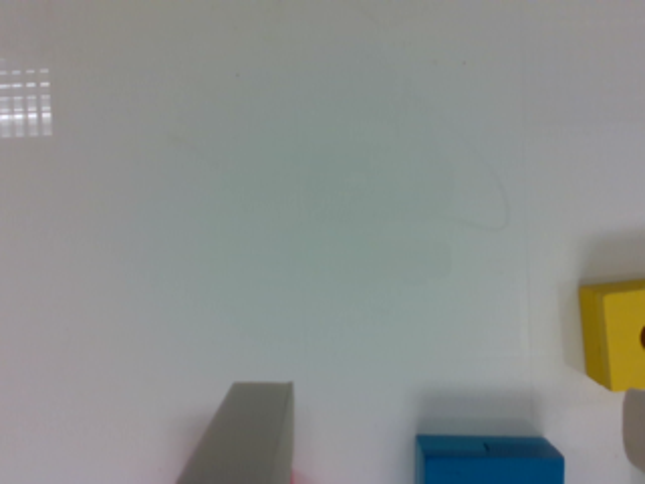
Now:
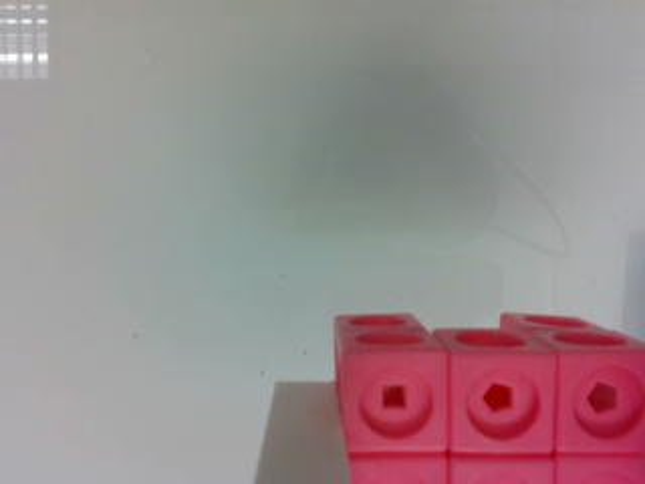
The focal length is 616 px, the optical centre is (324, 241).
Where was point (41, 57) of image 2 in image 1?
[45, 116]
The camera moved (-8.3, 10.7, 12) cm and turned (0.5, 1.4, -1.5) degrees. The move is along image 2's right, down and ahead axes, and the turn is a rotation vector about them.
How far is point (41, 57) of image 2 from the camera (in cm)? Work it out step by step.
Match in image 1: (45, 116)
Lens distortion: small
Without the rotation = (45, 116) rotated by (-0.5, -1.4, 1.5) degrees = (31, 113)
Shift in y = 113 - 57 = 56 px
Pixels from centre = 113 - 241 = -128 px
Depth = (focal length * move down - pixels from centre * move ahead) / shift = (616 * 10.7 - (-128) * 12) / 56 = (6591.2 - (-1536)) / 56 = 8127.2 / 56 = 145.1 cm
